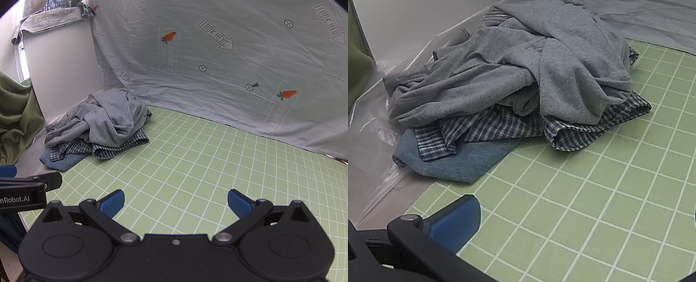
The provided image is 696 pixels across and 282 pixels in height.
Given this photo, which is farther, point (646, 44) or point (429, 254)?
point (646, 44)

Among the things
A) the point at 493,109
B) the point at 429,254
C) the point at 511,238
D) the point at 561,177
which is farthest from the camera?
the point at 493,109

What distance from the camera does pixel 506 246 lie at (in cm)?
34.6

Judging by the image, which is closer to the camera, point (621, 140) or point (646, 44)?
point (621, 140)

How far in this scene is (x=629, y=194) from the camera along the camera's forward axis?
1.206ft

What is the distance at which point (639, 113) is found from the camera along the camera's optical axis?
46.4 centimetres

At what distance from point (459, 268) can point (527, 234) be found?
28.8 centimetres

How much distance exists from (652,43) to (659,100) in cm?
20.6

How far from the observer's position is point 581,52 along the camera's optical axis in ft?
1.402

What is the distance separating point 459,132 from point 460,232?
0.316 m

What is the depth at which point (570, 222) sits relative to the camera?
355 millimetres

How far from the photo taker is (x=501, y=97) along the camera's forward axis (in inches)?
16.67

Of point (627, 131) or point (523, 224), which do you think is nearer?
point (523, 224)

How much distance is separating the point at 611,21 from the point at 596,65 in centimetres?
31.5

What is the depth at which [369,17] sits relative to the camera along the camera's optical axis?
557mm

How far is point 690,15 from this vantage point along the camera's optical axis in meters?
0.576

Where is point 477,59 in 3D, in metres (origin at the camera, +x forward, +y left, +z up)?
(0.487, 0.071, 0.122)

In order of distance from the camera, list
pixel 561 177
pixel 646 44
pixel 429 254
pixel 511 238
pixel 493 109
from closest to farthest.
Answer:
1. pixel 429 254
2. pixel 511 238
3. pixel 561 177
4. pixel 493 109
5. pixel 646 44

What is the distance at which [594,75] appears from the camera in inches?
16.78

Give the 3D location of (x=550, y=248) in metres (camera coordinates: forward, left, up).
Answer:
(0.336, -0.027, -0.115)

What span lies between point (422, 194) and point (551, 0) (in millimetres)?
387

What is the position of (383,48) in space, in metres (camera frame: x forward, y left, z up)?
(0.602, 0.288, 0.179)

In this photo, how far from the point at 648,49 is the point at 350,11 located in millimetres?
593
